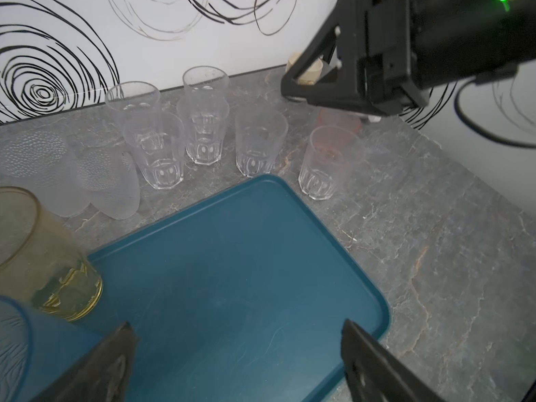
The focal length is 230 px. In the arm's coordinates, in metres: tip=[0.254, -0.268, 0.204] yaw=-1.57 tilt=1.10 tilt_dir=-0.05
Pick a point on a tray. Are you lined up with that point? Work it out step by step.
Tray: pixel (234, 284)
Spot straight below the gripper: (219, 364)
Error right in the picture ~ 0.017 m
Error up in the picture ~ 0.081 m
Picture right, in the arm's axes = (cos(yaw), sin(yaw)) = (cos(-1.57), sin(-1.57)) = (0.001, -1.000)
Picture up, in the arm's axes = (-sin(yaw), cos(yaw)) = (1.000, 0.001)
Move = error right * picture right + error up * picture up = 0.017 * (0.001, -1.000) + 0.081 * (1.000, 0.001) = (0.081, -0.017) m
Target = tip + move = (0.254, -0.268) + (0.081, -0.017) = (0.335, -0.285) m
Distance to move = sqrt(0.081**2 + (-0.017)**2) = 0.083 m
Lined up (within 0.02 m)? 0.083 >= 0.02, so no
